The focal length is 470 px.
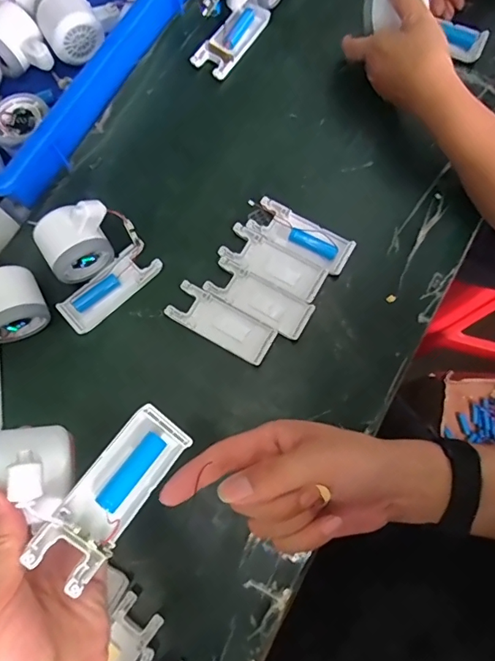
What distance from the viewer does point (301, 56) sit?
1.798ft

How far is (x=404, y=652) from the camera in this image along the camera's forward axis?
1.108 ft

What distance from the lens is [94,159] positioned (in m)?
0.502

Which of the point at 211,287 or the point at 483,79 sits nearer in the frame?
the point at 211,287

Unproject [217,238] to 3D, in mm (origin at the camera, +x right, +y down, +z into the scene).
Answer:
(-31, -93, 480)

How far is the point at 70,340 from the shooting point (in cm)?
46.2

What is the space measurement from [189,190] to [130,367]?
199 mm

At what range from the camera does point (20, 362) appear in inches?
18.00

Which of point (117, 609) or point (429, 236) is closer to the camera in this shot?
point (117, 609)

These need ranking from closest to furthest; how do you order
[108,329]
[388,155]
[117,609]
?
[117,609]
[108,329]
[388,155]

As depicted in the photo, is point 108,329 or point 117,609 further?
point 108,329

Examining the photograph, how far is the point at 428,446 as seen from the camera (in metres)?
0.339

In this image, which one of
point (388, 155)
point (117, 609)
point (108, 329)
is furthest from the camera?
point (388, 155)

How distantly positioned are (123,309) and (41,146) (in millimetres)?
168

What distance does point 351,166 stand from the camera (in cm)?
50.2

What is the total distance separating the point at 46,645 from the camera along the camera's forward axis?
24.4 centimetres

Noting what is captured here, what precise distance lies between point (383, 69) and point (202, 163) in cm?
20.4

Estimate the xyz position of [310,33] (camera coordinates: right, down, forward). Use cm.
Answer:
(7.4, -34.7, 55.3)

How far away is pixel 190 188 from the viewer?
1.670 feet

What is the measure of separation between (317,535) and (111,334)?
275 millimetres

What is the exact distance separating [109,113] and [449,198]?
1.215 ft

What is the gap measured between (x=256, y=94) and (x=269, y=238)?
0.186 meters

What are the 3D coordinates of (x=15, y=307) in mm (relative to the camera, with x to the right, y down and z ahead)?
(-208, -20, 424)
